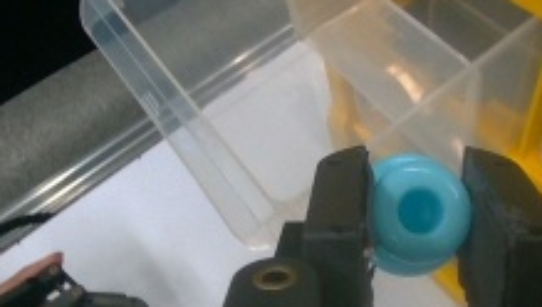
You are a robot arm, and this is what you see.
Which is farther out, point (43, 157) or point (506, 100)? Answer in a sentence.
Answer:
My answer is point (43, 157).
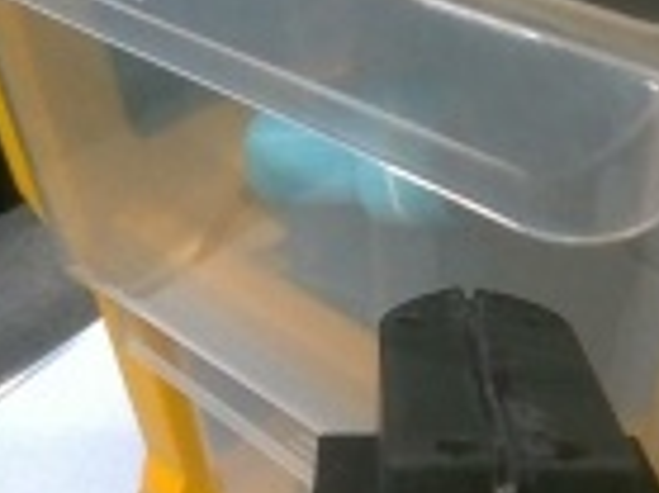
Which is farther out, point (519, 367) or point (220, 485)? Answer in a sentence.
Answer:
My answer is point (220, 485).
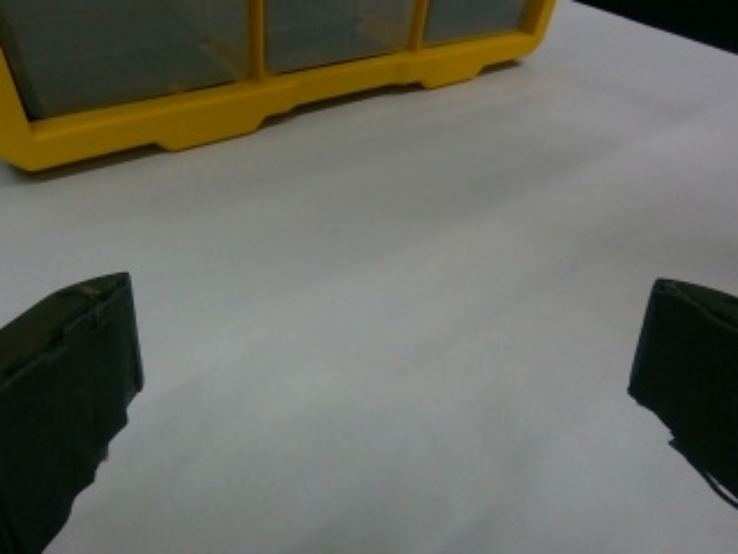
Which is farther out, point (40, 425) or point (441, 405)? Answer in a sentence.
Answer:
My answer is point (441, 405).
